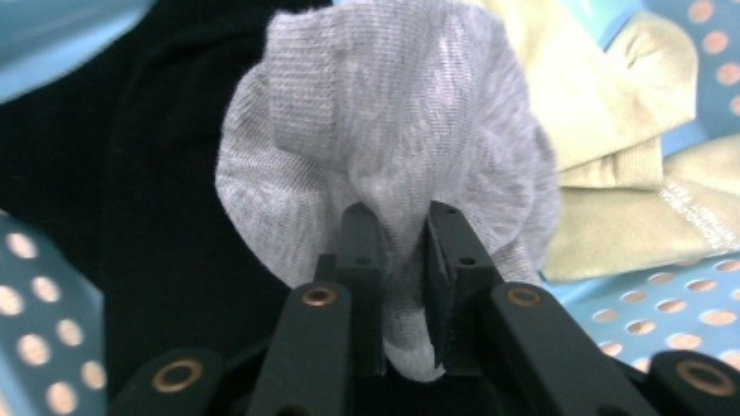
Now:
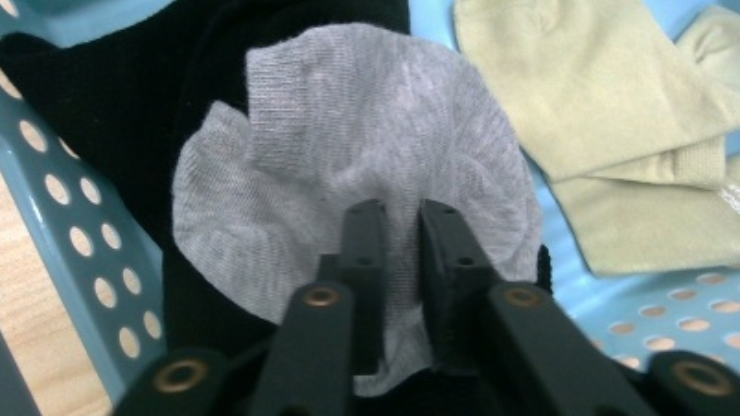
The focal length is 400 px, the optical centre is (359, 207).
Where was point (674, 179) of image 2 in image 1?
[616, 182]
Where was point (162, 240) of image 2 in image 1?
[107, 284]
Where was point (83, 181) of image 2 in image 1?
[12, 237]
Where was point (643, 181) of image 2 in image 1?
[587, 186]
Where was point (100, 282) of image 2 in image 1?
[31, 340]
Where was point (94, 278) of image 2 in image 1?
[23, 337]
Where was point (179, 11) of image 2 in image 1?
[104, 62]
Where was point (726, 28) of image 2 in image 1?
[652, 32]
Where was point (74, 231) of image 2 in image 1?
[0, 290]
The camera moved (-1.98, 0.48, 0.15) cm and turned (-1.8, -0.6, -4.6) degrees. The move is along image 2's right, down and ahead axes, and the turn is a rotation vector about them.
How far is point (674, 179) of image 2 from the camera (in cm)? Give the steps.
In image 1: (616, 182)
Lens distortion: small
Corrected for the turn = (616, 182) rotated by (1.8, 0.6, 4.6) degrees = (624, 190)
Parallax in x = 624 - 674 = -50 px
Pixels from centre = 624 - 359 = 265 px
Depth = (focal length * move right - pixels from centre * move ahead) / parallax = (400 * (-1.98) - 265 * 0.15) / (-50) = (-792 - 39.75) / (-50) = -831.75 / (-50) = 16.6 cm
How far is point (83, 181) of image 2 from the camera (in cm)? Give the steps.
In image 1: (12, 237)
Lens distortion: small
Corrected for the turn = (12, 237) rotated by (1.8, 0.6, 4.6) degrees = (19, 197)
Parallax in x = 19 - 83 = -64 px
Pixels from centre = 19 - 359 = -340 px
Depth = (focal length * move right - pixels from centre * move ahead) / parallax = (400 * (-1.98) - (-340) * 0.15) / (-64) = (-792 - (-51)) / (-64) = -741 / (-64) = 11.6 cm
